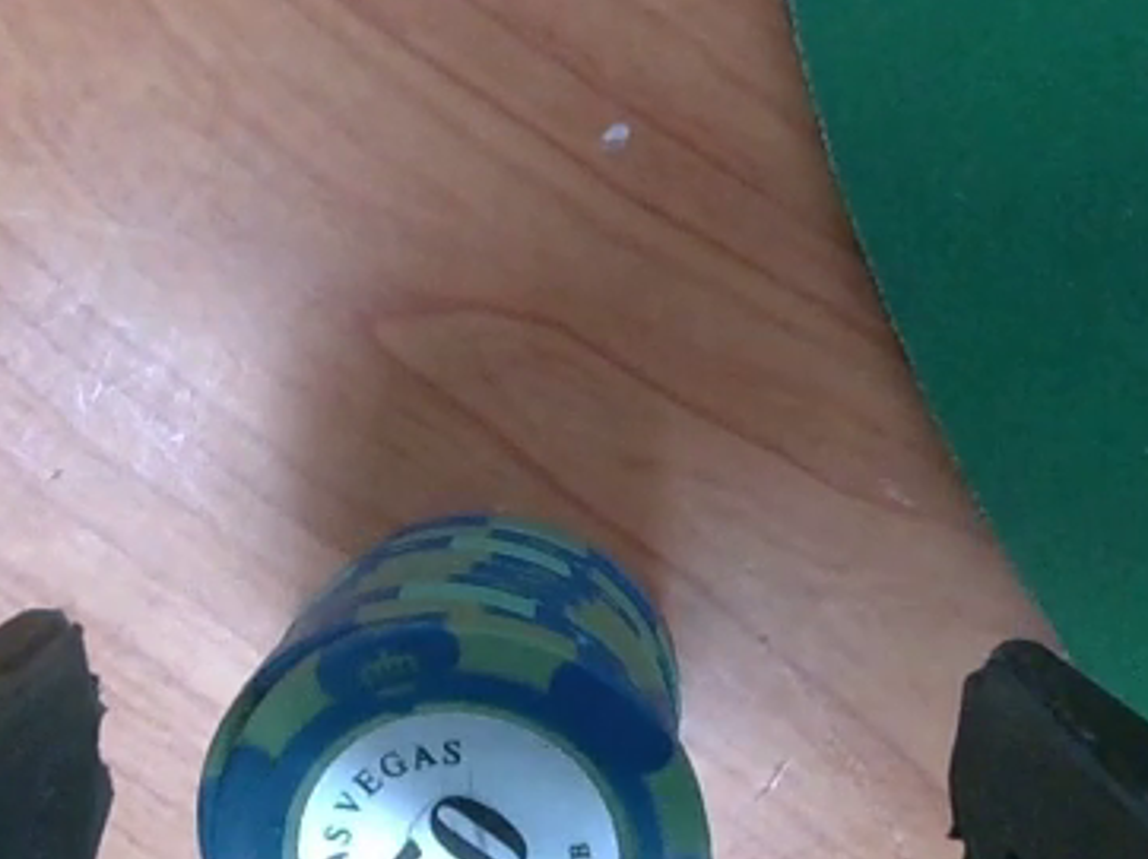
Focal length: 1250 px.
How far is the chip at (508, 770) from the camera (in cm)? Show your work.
True size ≈ 3.8 cm
Edge pixels: (207, 770), (692, 770)
Apparent size = 692 − 207 = 485 px
Depth = focal length × true size / apparent size = 1250 × 3.8 / 485 = 9.8 cm
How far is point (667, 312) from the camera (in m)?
0.120
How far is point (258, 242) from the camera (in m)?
0.122
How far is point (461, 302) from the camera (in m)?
0.122
